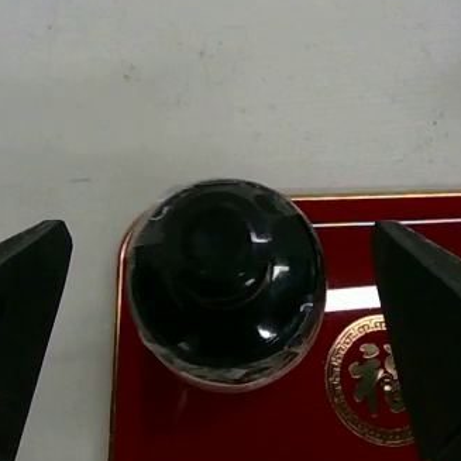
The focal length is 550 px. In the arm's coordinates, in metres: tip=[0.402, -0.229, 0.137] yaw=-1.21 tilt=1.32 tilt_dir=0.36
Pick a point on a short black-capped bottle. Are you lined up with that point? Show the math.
Short black-capped bottle: pixel (224, 269)
Going straight down, the gripper lands at: (217, 233)
Gap right in the picture ~ 0.001 m
Gap up in the picture ~ -0.017 m
Picture right, in the arm's axes = (cos(yaw), sin(yaw)) = (cos(-1.21), sin(-1.21)) = (0.353, -0.936)
Picture up, in the arm's axes = (-sin(yaw), cos(yaw)) = (0.936, 0.353)
Move = gap right * picture right + gap up * picture up = 0.001 * (0.353, -0.936) + (-0.017) * (0.936, 0.353) = (-0.016, -0.007) m
New position = tip + move = (0.402, -0.229) + (-0.016, -0.007) = (0.386, -0.236) m
Distance to move = sqrt((-0.016)**2 + (-0.007)**2) = 0.017 m
Lined up (within 0.02 m)? 0.017 < 0.02, so yes
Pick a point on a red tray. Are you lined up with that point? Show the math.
Red tray: pixel (324, 433)
Going straight down, the gripper lands at: (217, 233)
Gap right in the picture ~ 0.046 m
Gap up in the picture ~ -0.051 m
Picture right, in the arm's axes = (cos(yaw), sin(yaw)) = (cos(-1.21), sin(-1.21)) = (0.353, -0.936)
Picture up, in the arm's axes = (-sin(yaw), cos(yaw)) = (0.936, 0.353)
Move = gap right * picture right + gap up * picture up = 0.046 * (0.353, -0.936) + (-0.051) * (0.936, 0.353) = (-0.031, -0.061) m
New position = tip + move = (0.402, -0.229) + (-0.031, -0.061) = (0.371, -0.290) m
Distance to move = sqrt((-0.031)**2 + (-0.061)**2) = 0.068 m
Lined up (within 0.02 m)? 0.068 >= 0.02, so no
